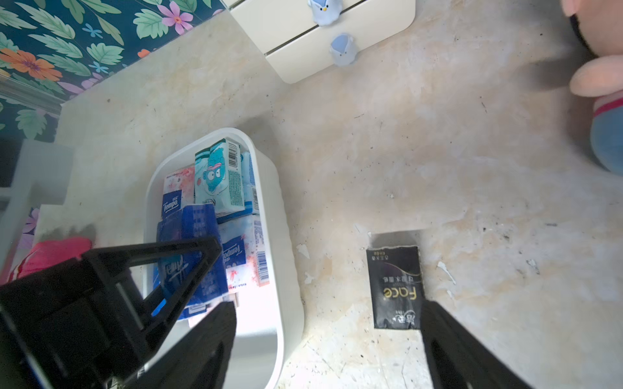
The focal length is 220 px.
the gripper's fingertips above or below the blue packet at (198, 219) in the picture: below
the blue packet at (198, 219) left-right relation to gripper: left
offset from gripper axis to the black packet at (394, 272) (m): right 0.07 / down 0.06
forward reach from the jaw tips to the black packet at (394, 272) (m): 0.08
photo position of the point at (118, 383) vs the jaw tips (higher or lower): lower
